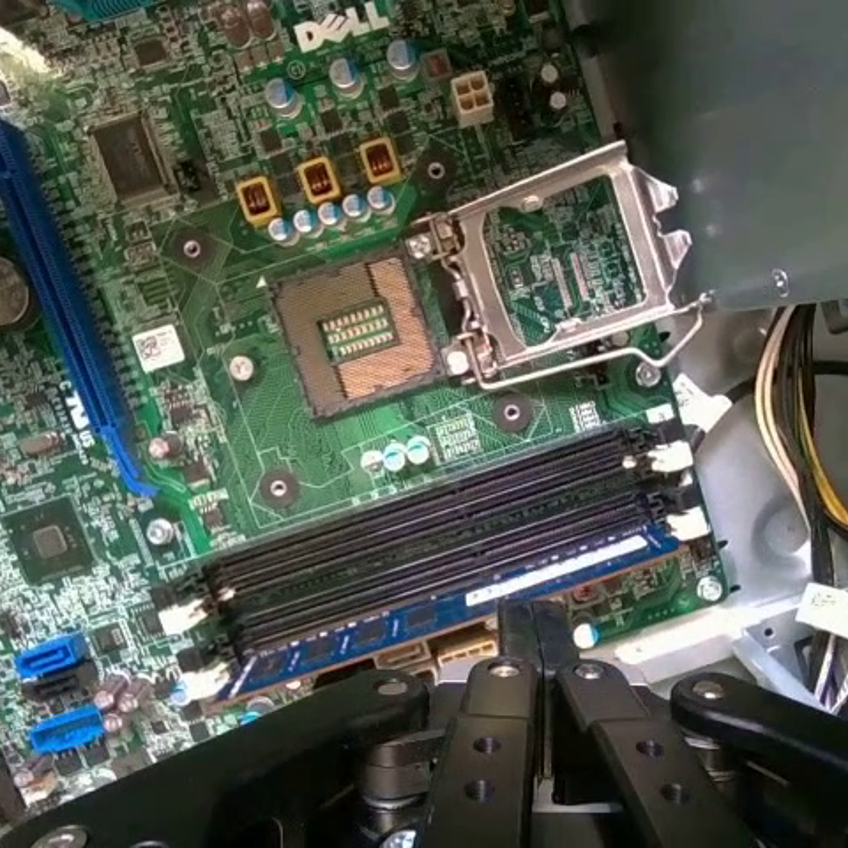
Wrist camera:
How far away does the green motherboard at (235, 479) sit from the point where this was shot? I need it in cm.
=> 21 cm.
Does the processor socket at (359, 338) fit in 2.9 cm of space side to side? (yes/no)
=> No.
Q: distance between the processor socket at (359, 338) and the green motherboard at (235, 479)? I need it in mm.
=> 57 mm.
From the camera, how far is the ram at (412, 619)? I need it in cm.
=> 20 cm.
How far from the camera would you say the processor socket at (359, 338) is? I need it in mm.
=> 208 mm.
